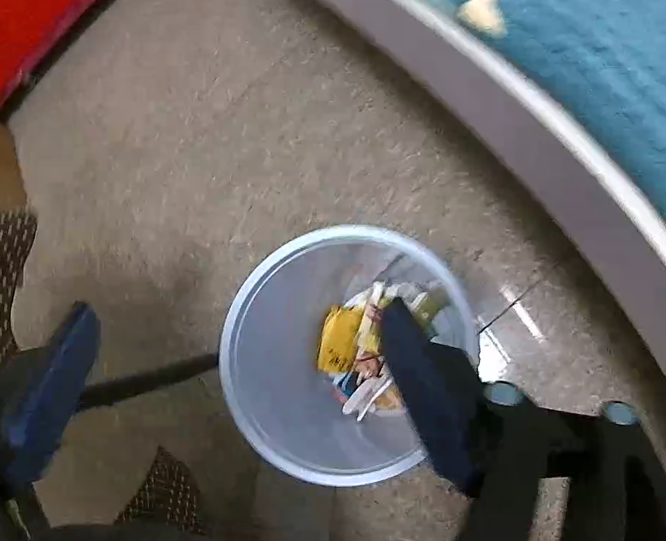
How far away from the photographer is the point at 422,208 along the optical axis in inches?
26.83

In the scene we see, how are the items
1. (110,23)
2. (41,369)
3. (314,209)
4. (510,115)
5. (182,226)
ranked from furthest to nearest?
(110,23)
(182,226)
(314,209)
(510,115)
(41,369)

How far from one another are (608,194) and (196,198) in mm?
713

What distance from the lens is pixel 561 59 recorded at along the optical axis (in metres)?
0.230

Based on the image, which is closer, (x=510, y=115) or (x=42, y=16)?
(x=510, y=115)

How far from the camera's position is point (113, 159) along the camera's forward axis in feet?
2.895

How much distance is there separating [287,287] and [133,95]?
70.0cm

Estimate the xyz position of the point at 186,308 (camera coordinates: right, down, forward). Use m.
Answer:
(-0.260, 0.073, 0.777)

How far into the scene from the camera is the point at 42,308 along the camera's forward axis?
2.908 feet

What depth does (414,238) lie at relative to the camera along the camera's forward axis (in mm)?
681

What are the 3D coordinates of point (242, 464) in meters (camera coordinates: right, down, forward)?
(-0.136, 0.335, 0.703)

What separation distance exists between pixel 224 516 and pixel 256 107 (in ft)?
2.498

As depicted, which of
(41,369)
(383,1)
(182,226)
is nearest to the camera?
(41,369)

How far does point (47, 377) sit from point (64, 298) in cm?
95.6

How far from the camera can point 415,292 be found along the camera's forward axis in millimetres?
608

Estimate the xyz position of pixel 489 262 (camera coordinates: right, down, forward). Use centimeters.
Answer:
(23.6, -0.4, 64.3)

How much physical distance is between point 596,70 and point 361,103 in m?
0.554

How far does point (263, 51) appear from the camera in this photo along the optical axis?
2.647 ft

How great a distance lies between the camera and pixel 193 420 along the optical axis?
73.9 cm

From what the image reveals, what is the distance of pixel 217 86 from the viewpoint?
2.718 feet

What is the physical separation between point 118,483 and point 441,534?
2.002 feet

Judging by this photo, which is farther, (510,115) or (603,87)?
(510,115)

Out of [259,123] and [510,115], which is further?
[259,123]
